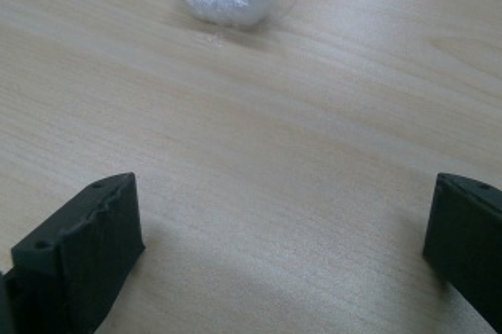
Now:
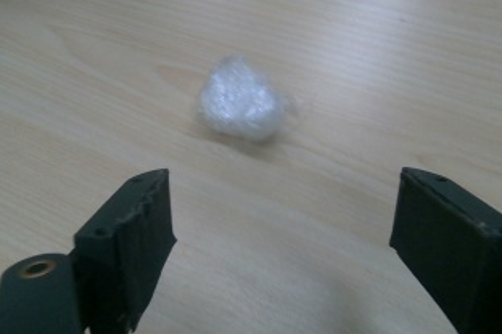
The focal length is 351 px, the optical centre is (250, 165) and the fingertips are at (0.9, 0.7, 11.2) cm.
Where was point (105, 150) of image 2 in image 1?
[73, 43]
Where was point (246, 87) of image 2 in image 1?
out of view
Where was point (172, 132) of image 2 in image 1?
[150, 22]
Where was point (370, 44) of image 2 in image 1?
out of view
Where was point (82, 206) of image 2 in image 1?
[48, 101]
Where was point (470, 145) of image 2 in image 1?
[493, 28]
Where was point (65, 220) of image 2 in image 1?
[29, 116]
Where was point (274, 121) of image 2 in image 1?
out of view
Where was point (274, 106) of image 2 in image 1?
out of view
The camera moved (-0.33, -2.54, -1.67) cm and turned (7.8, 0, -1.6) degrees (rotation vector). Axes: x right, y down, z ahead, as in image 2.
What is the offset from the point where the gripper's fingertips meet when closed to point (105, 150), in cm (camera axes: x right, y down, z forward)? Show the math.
Match in image 1: (73, 43)
Lens distortion: small
Without the rotation = (73, 43) rotated by (-7.8, 0, 1.6) degrees = (82, 90)
Parallax in y = 90 - 150 = -60 px
Pixels from centre = 90 - 165 = -75 px
Depth = (focal length * move down - pixels from centre * move ahead) / parallax = (351 * (-2.54) - (-75) * (-1.67)) / (-60) = (-891.54 - 125.25) / (-60) = -1016.79 / (-60) = 16.9 cm
Right of the camera = (x - centre x) * depth / focal length = (105 - 250) * 16.9 / 351 = -7.0 cm
Down from the camera = (y - centre y) * depth / focal length = (150 - 165) * 16.9 / 351 = -0.7 cm
Offset = (right, down, depth) - fingertips = (-7.0, -0.7, 16.9) - (0.9, 0.7, 11.2) = (-7.9, -1.4, 5.7) cm
Between the fingers? no
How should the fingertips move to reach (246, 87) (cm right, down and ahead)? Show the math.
Match in image 1: out of view, so can't triangulate
Depth ~ 17.6 cm
Right of the camera = (x - centre x) * depth / focal length = (246 - 250) * 17.6 / 351 = -0.2 cm
Down from the camera = (y - centre y) * depth / focal length = (87 - 165) * 17.6 / 351 = -3.9 cm
Offset = (right, down, depth) - fingertips = (-0.2, -3.9, 17.6) - (0.9, 0.7, 11.2) = (-1.1, -4.6, 6.4) cm
Between the fingers? no
